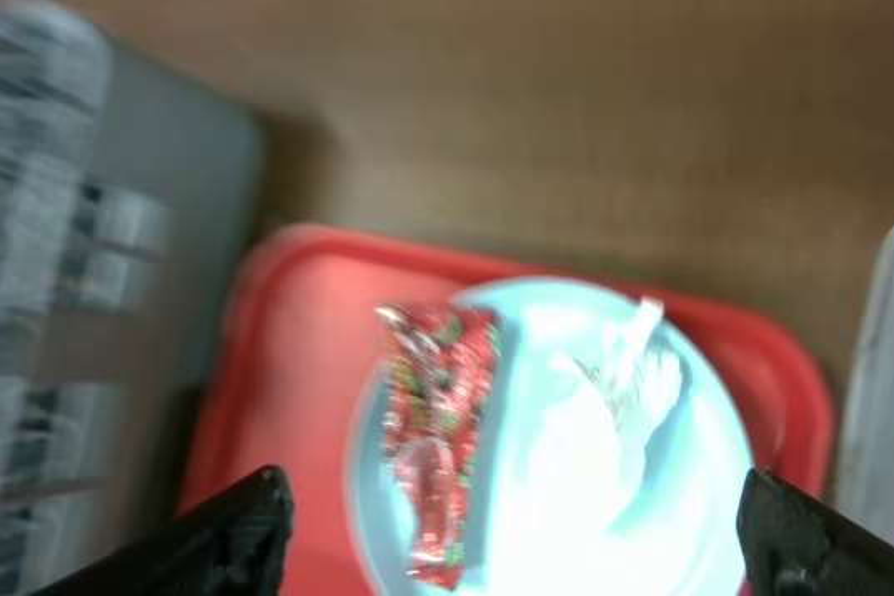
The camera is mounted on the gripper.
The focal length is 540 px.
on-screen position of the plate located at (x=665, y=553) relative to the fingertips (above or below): below
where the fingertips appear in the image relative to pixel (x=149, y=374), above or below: below
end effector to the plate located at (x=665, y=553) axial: 10.2 centimetres
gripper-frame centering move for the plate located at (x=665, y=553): right by 6.8 centimetres and down by 13.7 centimetres
